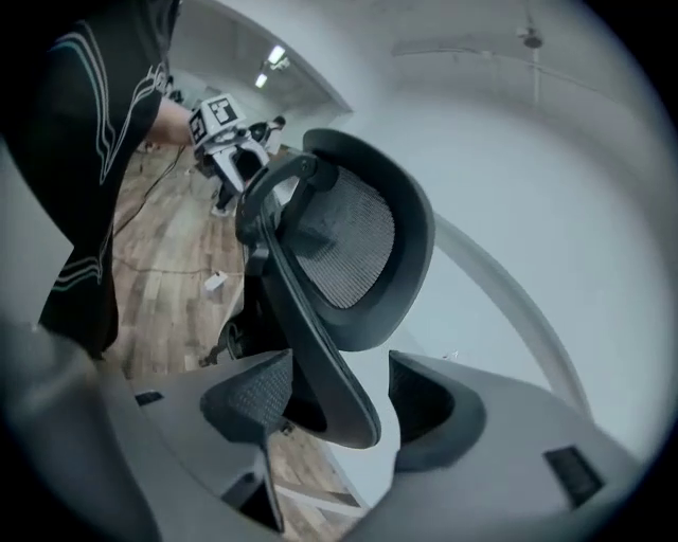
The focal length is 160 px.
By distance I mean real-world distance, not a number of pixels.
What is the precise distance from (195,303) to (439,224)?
5.765 feet

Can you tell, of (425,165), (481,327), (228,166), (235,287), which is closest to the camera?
(228,166)

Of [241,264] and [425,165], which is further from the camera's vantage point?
[241,264]

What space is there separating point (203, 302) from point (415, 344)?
1523 millimetres

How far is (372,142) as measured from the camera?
4.474ft

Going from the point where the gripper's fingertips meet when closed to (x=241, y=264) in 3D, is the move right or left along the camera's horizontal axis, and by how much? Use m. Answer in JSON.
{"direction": "left", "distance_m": 1.001}

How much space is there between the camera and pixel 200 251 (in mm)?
1205

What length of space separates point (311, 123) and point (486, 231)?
10.741 feet

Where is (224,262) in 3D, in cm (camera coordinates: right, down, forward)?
(-110.6, -8.1, 133.8)

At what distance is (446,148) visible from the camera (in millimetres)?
898

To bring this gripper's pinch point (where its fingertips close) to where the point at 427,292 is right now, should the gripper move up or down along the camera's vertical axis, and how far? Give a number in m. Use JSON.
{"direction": "down", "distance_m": 0.094}

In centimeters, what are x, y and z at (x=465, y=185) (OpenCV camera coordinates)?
(82.0, -55.2, 80.8)

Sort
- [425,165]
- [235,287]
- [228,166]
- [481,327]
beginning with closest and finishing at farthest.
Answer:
[228,166] < [481,327] < [425,165] < [235,287]

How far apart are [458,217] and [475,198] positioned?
0.17 m

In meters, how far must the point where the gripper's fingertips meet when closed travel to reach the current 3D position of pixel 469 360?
1.14

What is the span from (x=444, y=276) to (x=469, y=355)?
522mm

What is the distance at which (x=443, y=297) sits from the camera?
2.973 feet

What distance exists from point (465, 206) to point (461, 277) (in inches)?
17.52

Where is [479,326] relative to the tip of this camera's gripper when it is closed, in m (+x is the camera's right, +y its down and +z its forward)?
(0.835, 0.280, 0.633)

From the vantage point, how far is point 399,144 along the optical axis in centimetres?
115.6

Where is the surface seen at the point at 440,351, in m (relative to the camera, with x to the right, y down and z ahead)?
(0.652, 0.529, 0.870)

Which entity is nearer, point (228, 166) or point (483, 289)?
point (228, 166)

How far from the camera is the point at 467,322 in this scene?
79.2cm

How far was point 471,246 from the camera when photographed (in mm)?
787

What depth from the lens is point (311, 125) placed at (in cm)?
231.3

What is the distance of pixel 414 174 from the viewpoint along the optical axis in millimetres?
1046
